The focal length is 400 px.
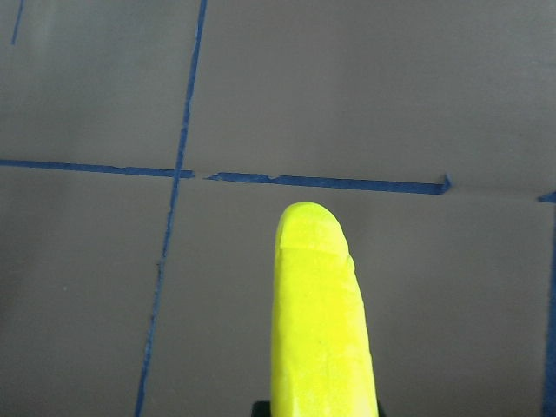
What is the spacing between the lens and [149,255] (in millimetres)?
495

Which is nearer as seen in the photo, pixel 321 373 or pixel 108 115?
pixel 321 373

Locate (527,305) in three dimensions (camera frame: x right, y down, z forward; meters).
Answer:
(0.202, 0.080, 0.326)

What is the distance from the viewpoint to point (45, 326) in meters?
0.554

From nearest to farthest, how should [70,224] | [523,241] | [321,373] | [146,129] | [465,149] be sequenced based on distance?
[321,373] → [523,241] → [465,149] → [146,129] → [70,224]

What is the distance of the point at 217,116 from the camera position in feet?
1.582

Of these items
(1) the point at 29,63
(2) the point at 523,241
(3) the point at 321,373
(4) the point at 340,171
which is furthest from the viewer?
(1) the point at 29,63

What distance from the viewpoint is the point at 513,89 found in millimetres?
353

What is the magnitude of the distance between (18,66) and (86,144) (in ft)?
0.785

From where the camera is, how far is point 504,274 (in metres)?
0.336

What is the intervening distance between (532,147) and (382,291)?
179 mm

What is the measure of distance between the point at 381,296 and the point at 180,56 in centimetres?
38.6

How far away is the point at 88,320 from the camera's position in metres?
0.522

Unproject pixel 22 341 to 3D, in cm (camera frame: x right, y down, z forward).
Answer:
(-36.5, 19.2, 56.9)

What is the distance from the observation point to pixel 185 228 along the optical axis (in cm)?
47.8

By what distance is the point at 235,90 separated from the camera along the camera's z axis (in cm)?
47.7

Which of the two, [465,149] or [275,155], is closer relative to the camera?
[465,149]

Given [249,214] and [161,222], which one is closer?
[249,214]

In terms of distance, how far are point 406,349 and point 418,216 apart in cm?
12.0

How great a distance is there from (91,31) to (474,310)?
2.058 feet

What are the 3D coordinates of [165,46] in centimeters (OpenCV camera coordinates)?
(-15.1, -21.4, 53.4)

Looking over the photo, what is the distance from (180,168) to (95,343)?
0.249 metres

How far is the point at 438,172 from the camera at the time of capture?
0.369m
